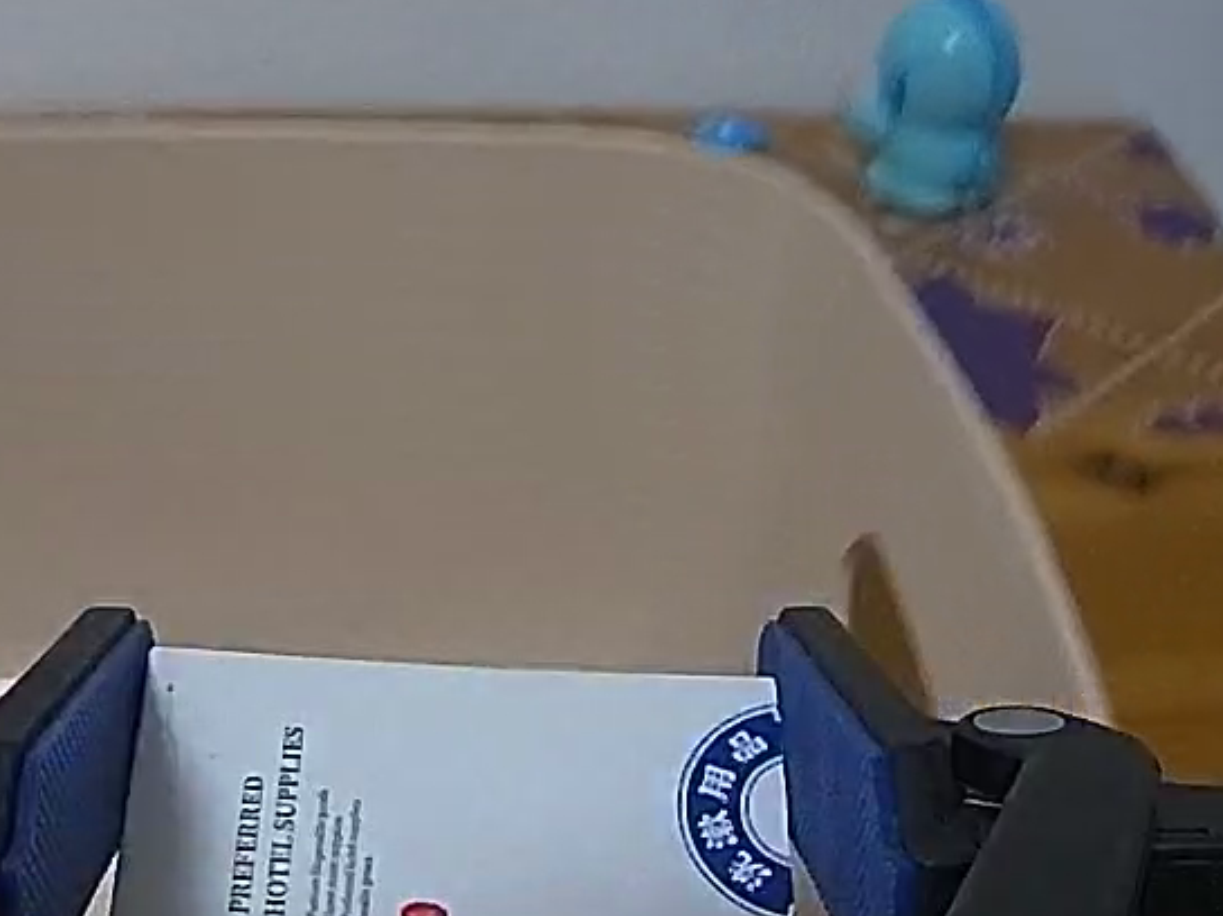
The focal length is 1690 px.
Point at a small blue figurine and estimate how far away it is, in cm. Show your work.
Pixel: (939, 97)
Opposite edges: (871, 80), (1008, 112)
Apparent span = √((1008 - 871)² + (112 - 80)²) = 141 px
Physical span ≈ 4.3 cm
Distance = focal length × physical span / apparent span = 1690 × 4.3 / 141 = 51.5 cm
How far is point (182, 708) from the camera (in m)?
0.13
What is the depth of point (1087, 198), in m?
0.51
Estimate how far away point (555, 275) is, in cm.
27.3
